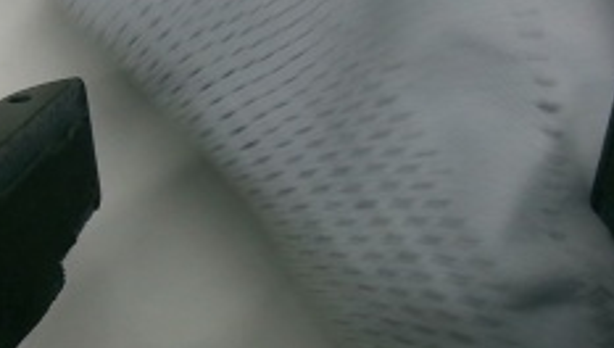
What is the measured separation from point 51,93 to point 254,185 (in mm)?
35

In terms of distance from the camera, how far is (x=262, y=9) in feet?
0.32

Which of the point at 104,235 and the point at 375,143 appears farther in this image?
the point at 104,235

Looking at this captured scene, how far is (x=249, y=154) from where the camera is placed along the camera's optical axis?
9.5 cm

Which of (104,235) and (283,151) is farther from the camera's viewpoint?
(104,235)

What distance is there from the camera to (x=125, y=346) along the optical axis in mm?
108

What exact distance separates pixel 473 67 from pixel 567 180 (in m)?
0.03

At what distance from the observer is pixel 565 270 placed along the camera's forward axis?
0.317ft

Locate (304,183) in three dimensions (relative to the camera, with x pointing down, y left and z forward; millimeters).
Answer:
(1, 0, 93)

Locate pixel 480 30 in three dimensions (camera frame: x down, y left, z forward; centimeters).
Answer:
(-2.9, -3.5, 11.3)

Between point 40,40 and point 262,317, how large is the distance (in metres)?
0.08

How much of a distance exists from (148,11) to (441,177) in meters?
0.06

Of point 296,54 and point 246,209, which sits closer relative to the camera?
point 296,54

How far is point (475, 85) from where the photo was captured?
107 millimetres

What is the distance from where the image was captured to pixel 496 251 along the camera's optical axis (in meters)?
0.09

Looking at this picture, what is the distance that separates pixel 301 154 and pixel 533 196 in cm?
4.2

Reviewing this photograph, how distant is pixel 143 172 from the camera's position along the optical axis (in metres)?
0.12

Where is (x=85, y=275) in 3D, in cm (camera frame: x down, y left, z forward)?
(1.9, 4.2, 11.1)

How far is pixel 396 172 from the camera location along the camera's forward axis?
93mm

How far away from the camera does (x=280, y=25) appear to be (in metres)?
0.10

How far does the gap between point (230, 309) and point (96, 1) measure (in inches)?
2.48
